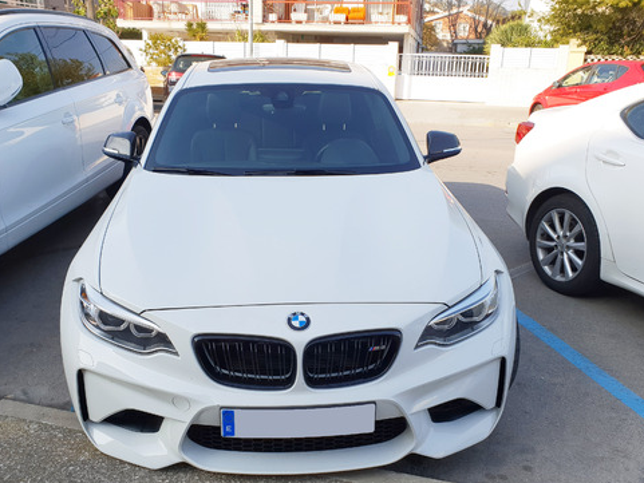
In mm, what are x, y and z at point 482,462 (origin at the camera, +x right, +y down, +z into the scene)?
(700, 963, 2920)

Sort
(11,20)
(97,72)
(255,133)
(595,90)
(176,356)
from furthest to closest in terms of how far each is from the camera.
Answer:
(595,90)
(97,72)
(11,20)
(255,133)
(176,356)

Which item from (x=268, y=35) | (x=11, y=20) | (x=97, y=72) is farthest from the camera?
(x=268, y=35)

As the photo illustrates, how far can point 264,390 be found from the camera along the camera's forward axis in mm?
2431

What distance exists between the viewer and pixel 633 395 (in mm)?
3548

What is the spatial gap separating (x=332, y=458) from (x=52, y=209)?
3.30 m

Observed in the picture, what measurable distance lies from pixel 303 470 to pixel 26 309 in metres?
2.73

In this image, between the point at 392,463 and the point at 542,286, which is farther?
the point at 542,286

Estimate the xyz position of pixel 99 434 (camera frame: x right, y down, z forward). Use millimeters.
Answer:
(-883, 766, 2620)

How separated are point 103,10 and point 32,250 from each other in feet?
114

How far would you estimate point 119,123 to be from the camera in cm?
618

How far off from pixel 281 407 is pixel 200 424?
0.34 m

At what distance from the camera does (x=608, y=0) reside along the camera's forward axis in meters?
23.6

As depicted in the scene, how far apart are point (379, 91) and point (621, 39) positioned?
80.9ft

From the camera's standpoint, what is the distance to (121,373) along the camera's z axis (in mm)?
2469

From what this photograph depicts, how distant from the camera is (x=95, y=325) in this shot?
259cm

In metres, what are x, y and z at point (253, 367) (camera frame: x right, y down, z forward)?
(-0.25, 0.46, 2.44)

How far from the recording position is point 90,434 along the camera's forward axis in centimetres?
263

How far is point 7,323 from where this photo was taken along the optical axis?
418cm

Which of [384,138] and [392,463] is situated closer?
[392,463]

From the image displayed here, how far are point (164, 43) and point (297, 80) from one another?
2385cm

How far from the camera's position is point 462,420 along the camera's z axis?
8.81ft

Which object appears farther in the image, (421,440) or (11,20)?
(11,20)
